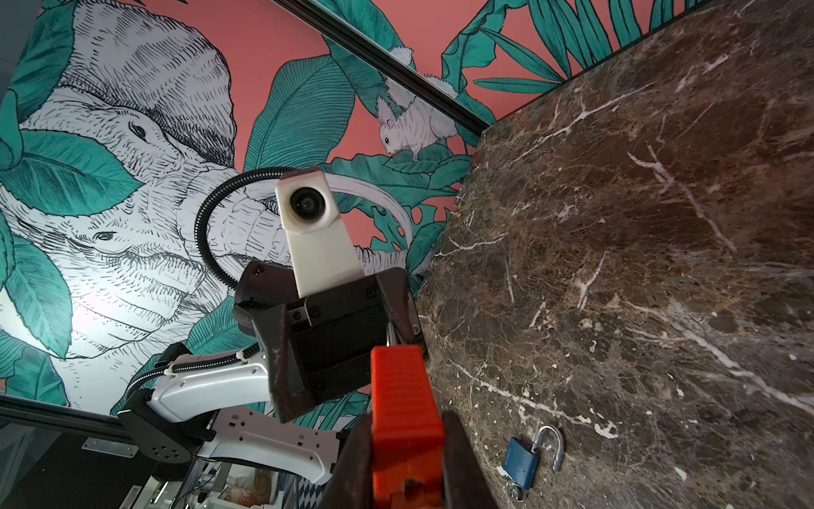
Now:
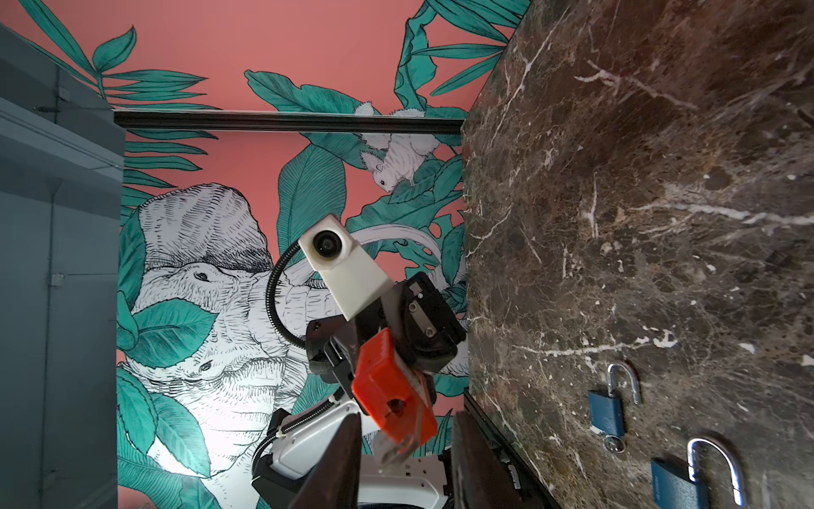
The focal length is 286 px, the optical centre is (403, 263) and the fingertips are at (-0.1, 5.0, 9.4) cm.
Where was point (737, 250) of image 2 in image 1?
[711, 390]
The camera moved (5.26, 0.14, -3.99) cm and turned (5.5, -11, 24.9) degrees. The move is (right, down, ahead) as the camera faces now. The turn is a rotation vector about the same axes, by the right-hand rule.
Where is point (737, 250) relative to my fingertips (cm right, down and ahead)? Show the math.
Match in image 1: (711, 390)
Lens distortion: small
Without the rotation = (711, 390) rotated by (-5.5, 11, -24.9) degrees = (921, 260)
Shift in x = 921 - 737 = 184 px
Pixels from centre = 921 - 403 = 518 px
Depth = (focal length * move right - pixels from centre * move ahead) / shift = (286 * 5.26 - 518 * (-3.99)) / 184 = (1504.36 - (-2066.82)) / 184 = 3571.18 / 184 = 19.4 cm
Right of the camera = (x - centre x) * depth / focal length = (737 - 403) * 19.4 / 286 = 22.7 cm
Down from the camera = (y - centre y) * depth / focal length = (250 - 263) * 19.4 / 286 = -0.9 cm
Offset = (right, down, depth) - fingertips = (22.7, -0.9, 19.4) - (-0.1, 5.0, 9.4) = (22.8, -5.9, 10.0) cm
Between the fingers? no
